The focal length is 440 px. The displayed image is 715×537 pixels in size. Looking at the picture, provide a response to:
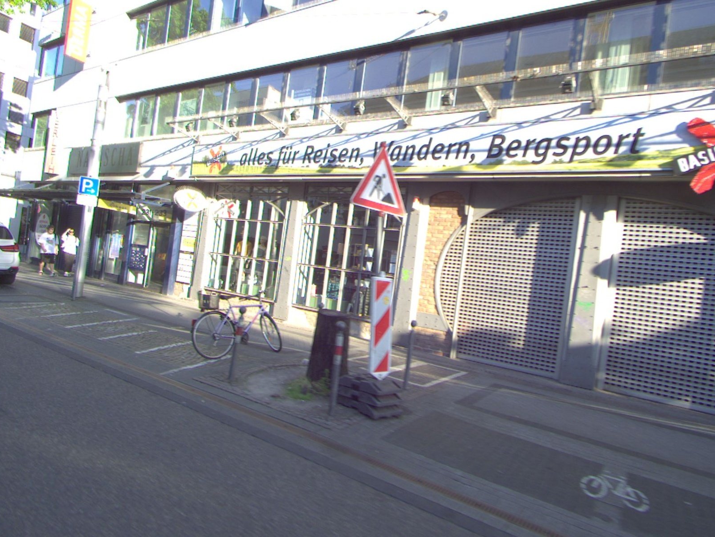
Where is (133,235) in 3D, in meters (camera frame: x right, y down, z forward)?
(-8.02, -1.13, 16.53)

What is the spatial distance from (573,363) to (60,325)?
944 centimetres

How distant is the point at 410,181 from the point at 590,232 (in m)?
3.91

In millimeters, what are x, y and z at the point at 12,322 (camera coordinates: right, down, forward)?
(-6153, 933, 8316)

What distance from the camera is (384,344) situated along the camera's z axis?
16.3 ft

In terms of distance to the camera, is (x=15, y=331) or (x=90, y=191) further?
(x=90, y=191)

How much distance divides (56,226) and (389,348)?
2036cm

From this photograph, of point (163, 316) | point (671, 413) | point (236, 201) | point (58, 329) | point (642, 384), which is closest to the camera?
point (671, 413)

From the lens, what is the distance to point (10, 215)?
1217 inches

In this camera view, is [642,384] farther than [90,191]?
No

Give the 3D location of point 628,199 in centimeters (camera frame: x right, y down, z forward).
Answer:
(490, -119, 769)

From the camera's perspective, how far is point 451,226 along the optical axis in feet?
31.1

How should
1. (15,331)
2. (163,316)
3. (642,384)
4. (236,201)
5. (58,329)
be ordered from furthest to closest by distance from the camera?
(236,201), (163,316), (642,384), (58,329), (15,331)

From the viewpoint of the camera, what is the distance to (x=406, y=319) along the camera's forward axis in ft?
32.3

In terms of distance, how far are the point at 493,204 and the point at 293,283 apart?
5.67 m

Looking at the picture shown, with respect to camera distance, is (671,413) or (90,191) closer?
(671,413)

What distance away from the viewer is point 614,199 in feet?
25.1

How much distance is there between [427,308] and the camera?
9632mm

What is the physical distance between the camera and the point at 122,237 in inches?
666

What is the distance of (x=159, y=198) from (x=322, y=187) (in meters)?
8.57

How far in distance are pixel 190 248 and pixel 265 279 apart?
144 inches

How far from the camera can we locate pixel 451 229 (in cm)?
948

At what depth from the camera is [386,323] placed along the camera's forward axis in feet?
16.4
